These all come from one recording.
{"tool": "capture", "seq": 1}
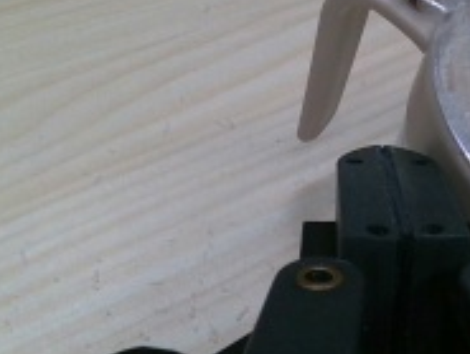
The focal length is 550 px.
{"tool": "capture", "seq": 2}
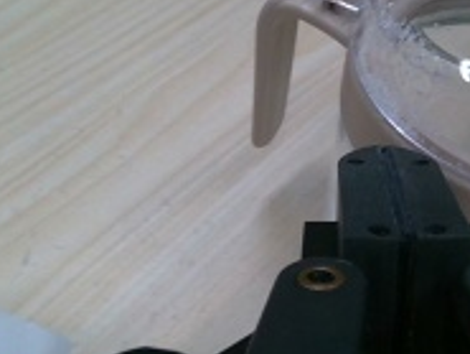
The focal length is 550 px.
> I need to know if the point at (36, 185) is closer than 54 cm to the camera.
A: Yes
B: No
A
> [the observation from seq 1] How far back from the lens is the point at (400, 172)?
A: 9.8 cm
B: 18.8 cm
A
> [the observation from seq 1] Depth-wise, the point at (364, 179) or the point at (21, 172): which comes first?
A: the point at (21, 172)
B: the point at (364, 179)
B
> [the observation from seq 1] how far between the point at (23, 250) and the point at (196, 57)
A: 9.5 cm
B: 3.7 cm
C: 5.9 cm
A
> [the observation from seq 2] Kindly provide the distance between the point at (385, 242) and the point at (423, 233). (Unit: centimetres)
0.6 cm
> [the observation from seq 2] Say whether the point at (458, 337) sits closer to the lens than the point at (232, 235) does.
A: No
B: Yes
B
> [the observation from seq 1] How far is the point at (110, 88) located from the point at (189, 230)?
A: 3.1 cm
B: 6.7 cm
B
